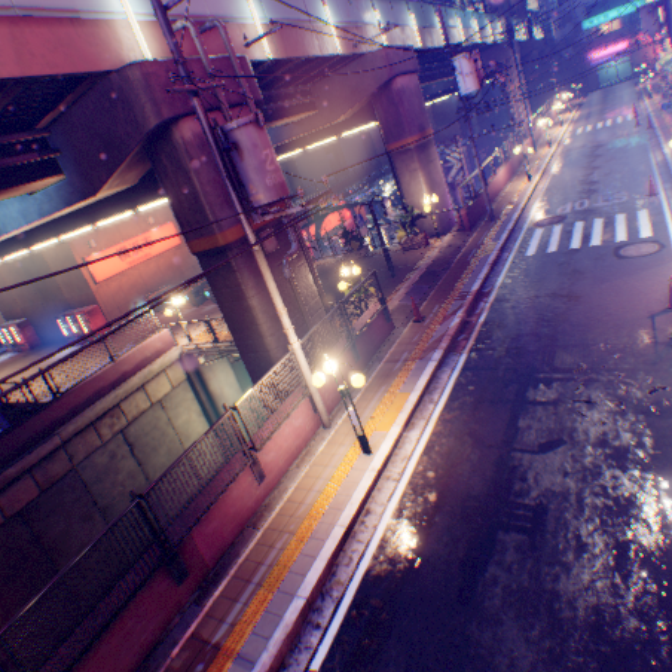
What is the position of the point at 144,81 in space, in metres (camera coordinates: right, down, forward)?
(-4.24, -5.67, 9.91)

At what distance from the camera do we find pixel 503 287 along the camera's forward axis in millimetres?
16222

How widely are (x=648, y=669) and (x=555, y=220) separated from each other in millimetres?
18343

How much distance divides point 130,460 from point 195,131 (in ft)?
44.6

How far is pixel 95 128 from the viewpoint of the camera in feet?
36.2

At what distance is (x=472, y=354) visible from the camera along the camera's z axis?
13.0 metres

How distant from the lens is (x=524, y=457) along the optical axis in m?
9.19

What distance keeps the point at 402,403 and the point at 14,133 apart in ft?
38.9

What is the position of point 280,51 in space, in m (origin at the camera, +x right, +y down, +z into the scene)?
(-1.89, -9.66, 15.07)

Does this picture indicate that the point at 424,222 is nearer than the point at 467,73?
No

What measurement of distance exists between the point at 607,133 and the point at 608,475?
3589 cm

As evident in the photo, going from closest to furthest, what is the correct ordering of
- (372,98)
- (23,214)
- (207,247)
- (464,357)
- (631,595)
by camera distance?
(631,595), (207,247), (464,357), (23,214), (372,98)

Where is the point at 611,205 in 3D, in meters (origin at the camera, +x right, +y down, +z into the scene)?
(11.72, -5.60, 19.91)

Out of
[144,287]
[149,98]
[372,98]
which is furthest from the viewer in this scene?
[144,287]

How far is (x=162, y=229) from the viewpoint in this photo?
3010cm

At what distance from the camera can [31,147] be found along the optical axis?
11.8 m

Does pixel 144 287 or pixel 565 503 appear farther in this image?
pixel 144 287

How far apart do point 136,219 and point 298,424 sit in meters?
22.9

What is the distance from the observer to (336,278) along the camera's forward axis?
2264cm

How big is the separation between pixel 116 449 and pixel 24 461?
132 inches

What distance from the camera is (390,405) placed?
11.8 m

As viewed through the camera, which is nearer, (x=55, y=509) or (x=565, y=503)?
(x=565, y=503)

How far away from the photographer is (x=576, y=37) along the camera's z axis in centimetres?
6585
